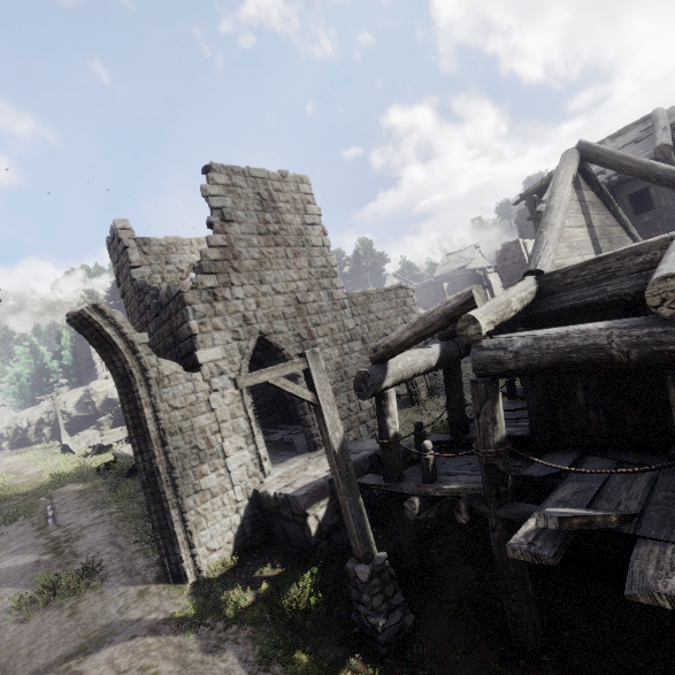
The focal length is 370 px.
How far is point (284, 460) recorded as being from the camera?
12039mm

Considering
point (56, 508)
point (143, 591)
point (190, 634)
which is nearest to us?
point (190, 634)

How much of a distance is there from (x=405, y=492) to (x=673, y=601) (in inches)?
152

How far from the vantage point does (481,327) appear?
16.8ft

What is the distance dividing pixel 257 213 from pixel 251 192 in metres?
0.75

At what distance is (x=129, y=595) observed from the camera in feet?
27.7

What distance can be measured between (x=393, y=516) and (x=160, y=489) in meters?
5.40

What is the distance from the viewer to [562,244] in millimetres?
8368

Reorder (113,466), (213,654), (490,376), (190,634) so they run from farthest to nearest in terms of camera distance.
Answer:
(113,466)
(190,634)
(213,654)
(490,376)

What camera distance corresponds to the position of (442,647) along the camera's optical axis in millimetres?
5585

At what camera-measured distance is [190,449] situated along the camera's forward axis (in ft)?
30.3

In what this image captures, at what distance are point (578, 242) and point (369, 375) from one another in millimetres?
6484

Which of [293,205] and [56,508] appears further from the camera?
[56,508]

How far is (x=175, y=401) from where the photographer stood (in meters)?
9.28

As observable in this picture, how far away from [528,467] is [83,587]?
10.8 meters

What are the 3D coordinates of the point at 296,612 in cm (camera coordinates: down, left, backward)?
(520, 79, -702)

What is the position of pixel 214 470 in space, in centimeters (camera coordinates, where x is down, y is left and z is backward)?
(343, 319, -950)

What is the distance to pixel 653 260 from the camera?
17.5 feet

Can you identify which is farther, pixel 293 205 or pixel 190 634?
pixel 293 205

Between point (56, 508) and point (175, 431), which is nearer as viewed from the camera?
point (175, 431)

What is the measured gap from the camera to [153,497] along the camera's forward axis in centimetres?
865

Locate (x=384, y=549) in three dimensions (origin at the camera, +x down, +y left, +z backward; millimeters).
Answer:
(4747, -1046, -8331)

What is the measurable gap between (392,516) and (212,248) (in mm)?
8535
